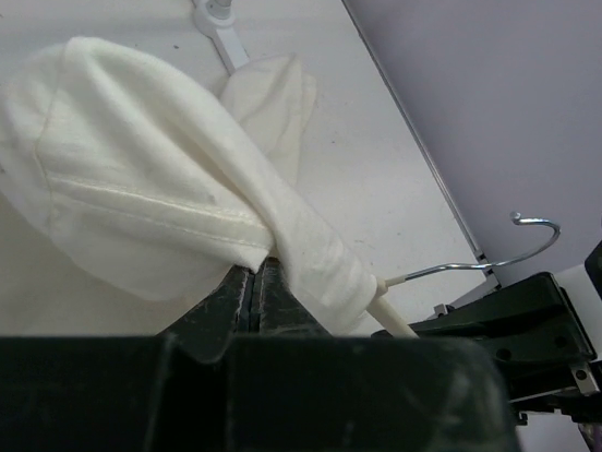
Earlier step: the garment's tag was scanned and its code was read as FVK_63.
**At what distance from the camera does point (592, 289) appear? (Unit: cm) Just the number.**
28.5

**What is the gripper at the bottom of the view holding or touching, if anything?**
Its dark fingers appear to be touching the edge of the white fabric.

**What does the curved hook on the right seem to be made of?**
Shiny metal

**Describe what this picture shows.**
A cream-white garment lies bunched on a pale surface with a hanger partly inside it, and black robot parts are visible along the bottom and right.

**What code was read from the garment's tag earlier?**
The code read from the tag was FVK_63.

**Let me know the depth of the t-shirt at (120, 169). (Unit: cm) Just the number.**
13.7

